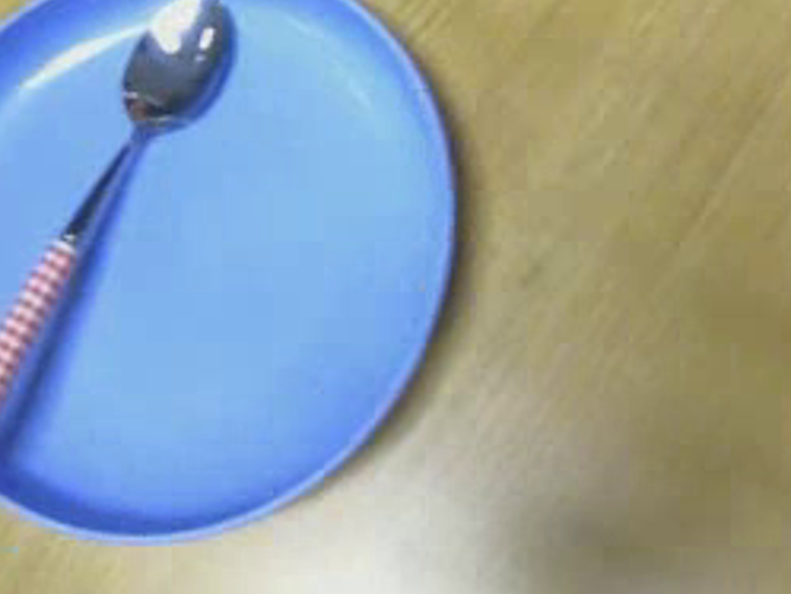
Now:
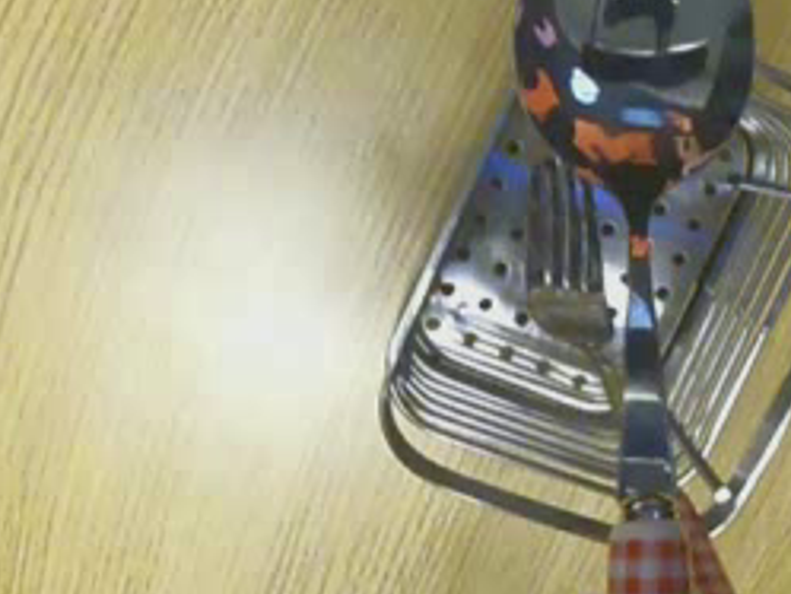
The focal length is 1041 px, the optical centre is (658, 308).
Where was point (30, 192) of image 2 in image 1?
out of view
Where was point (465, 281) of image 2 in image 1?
out of view
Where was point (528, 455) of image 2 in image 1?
out of view
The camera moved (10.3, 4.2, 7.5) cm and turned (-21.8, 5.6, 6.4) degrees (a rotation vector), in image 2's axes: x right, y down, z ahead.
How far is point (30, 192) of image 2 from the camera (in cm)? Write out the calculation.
Same point in image 1: out of view, so can't triangulate
Estimated depth ≈ 24.9 cm
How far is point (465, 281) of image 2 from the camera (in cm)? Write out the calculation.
Same point in image 1: out of view, so can't triangulate
Estimated depth ≈ 26.7 cm
